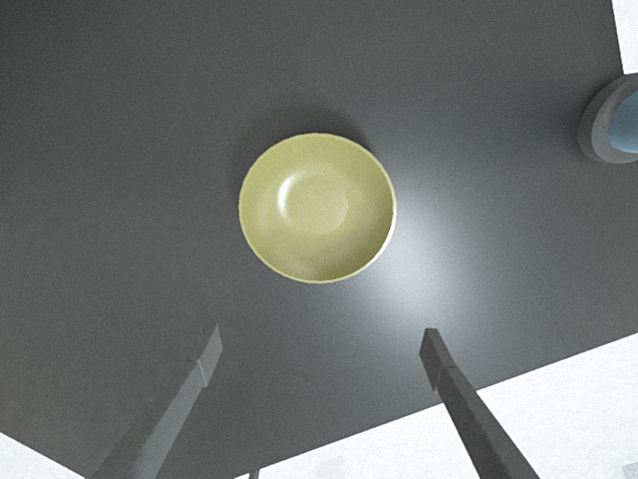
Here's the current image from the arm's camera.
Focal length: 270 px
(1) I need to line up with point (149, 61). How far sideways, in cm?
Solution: 18.5 centimetres left, approximately.
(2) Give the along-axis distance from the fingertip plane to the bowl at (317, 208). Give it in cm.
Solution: Something like 22.2 centimetres.
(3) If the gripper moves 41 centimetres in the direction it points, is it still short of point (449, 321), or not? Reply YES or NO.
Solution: NO
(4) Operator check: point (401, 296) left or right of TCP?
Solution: For point (401, 296), it's right.
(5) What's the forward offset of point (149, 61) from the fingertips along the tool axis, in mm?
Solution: Roughly 230 millimetres ahead of the tips.
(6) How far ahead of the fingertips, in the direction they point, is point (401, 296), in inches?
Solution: 8.8 inches forward.
